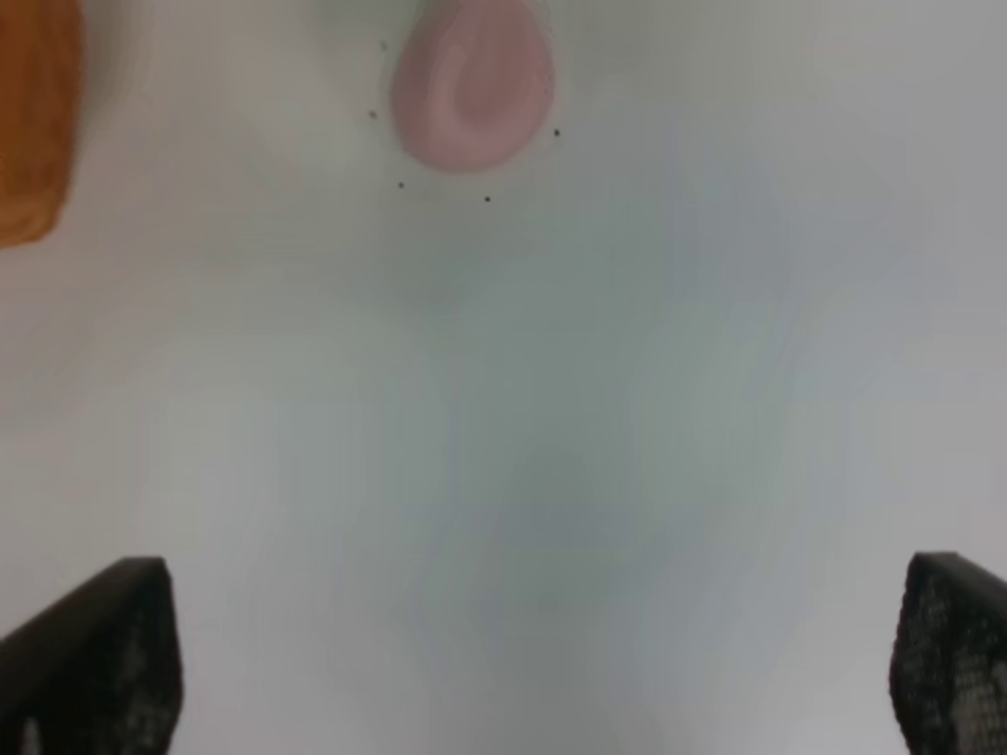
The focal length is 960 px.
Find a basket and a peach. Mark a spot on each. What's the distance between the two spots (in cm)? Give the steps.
Basket: at (32, 128), depth ≈ 33.0 cm
Peach: at (469, 87), depth ≈ 36.3 cm
Gap across the image ≈ 15.0 cm
Depth gap = 36.3 - 33.0 = 3.3 cm
Straight-line distance = sqrt(gap across the image^2 + depth gap^2) = sqrt(15.0^2 + 3.3^2) = 15.4 cm
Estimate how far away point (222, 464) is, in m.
0.378
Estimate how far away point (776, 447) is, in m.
0.371
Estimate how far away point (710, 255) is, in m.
0.386
